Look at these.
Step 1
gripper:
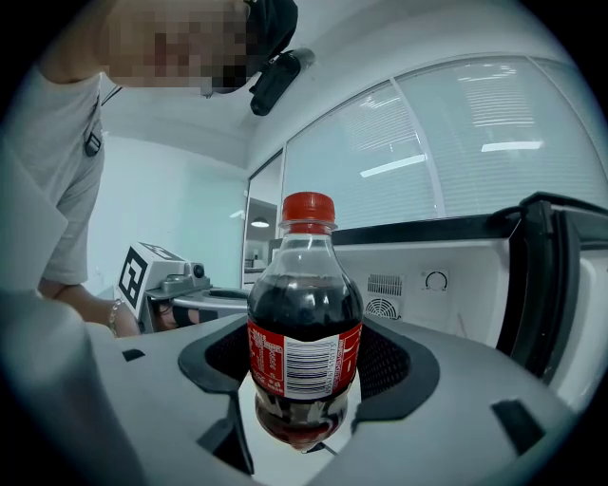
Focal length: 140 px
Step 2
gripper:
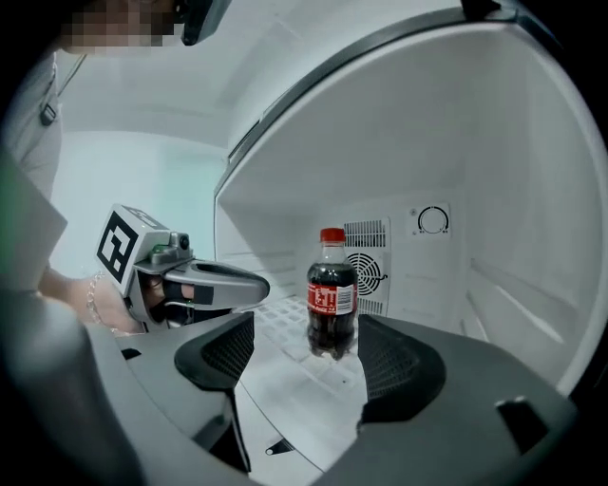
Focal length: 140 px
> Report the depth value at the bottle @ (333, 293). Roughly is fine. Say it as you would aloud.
fifteen centimetres
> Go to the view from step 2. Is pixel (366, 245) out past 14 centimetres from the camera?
yes
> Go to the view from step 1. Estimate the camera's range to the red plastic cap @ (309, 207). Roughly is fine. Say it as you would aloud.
eight centimetres
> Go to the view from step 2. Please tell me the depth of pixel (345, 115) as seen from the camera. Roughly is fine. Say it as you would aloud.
seven centimetres
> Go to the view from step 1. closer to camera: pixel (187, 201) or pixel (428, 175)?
pixel (428, 175)
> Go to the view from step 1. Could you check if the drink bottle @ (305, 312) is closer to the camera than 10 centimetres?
yes
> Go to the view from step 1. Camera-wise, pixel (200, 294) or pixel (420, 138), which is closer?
pixel (200, 294)
